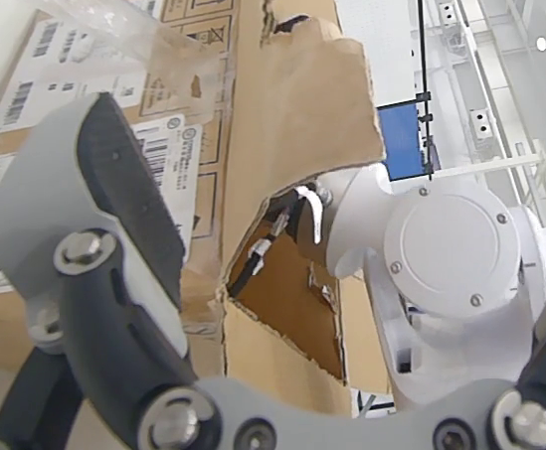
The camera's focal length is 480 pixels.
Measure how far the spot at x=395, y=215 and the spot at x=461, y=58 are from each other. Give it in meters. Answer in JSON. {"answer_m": 7.353}
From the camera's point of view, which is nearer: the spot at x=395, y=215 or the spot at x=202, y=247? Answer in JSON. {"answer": "spot at x=202, y=247"}
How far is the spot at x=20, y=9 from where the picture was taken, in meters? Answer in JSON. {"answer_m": 0.336}
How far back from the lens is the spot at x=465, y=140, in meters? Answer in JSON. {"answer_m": 6.447}
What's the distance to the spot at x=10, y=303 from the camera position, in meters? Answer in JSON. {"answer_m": 0.239}
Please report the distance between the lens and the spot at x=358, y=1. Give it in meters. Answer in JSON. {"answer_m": 2.701}
